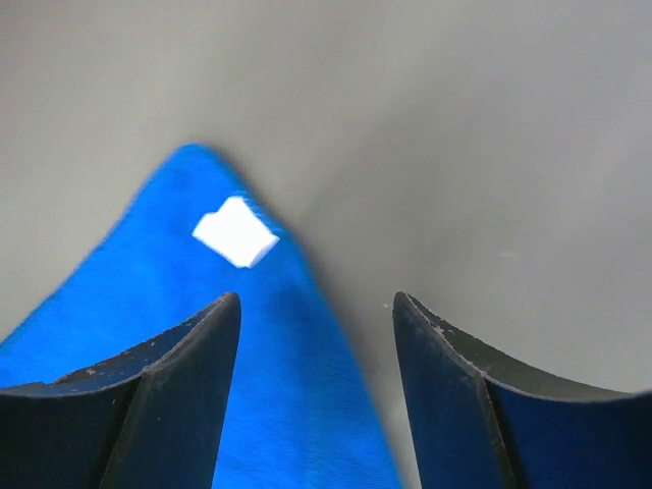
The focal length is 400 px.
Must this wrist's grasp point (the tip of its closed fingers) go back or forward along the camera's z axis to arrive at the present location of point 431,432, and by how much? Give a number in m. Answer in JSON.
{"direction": "back", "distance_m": 0.049}

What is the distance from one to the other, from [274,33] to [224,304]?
0.358ft

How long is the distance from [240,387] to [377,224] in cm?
9.2

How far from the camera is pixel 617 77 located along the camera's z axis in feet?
0.486

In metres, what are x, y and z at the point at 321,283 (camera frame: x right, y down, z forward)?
(-0.002, 0.015, 0.167)

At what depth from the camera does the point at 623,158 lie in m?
0.151

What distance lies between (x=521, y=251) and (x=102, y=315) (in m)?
0.182

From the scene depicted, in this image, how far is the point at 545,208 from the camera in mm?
155

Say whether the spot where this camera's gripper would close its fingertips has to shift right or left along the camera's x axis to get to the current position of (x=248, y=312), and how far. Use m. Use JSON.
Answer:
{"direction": "left", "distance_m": 0.030}

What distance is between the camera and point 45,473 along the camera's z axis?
5.0cm

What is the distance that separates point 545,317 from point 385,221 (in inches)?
2.95

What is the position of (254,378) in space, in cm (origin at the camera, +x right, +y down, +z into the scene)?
(-3.1, 5.7, 17.3)

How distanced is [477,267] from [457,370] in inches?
3.41

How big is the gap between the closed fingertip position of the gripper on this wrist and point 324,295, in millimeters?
19

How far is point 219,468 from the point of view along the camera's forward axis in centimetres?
17.8

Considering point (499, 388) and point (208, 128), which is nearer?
point (499, 388)

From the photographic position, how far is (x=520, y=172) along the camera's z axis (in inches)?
6.10

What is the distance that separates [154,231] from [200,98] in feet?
0.196

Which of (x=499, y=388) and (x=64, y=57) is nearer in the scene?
(x=499, y=388)

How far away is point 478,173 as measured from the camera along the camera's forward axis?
0.514 ft

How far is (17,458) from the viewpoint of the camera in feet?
0.150

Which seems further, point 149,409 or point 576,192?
point 576,192

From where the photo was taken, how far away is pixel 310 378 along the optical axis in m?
0.171

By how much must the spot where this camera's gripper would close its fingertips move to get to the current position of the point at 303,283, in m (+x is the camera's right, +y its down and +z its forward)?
(-0.006, -0.005, 0.018)

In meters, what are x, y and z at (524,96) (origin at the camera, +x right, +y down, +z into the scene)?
(0.076, -0.058, 0.152)
